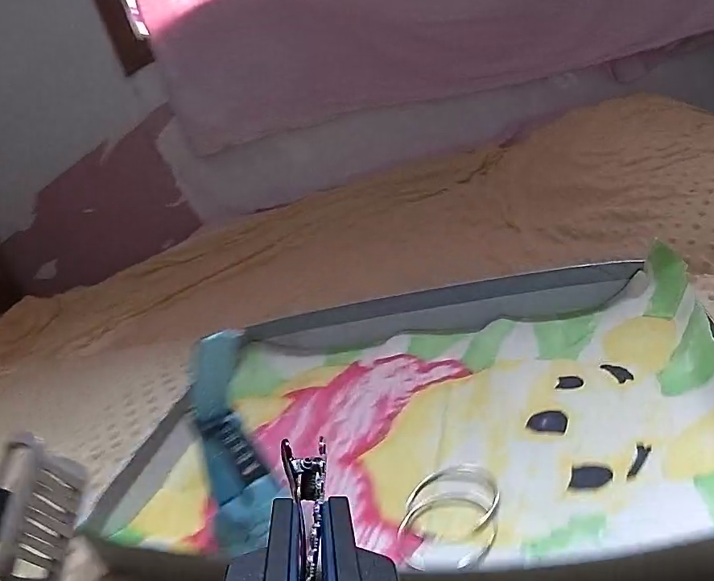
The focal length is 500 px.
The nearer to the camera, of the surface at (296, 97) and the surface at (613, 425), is the surface at (613, 425).
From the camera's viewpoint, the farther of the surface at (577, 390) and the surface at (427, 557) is the surface at (577, 390).
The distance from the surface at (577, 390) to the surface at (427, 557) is 13.3 centimeters.
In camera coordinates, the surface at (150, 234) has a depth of 129.1 centimeters.
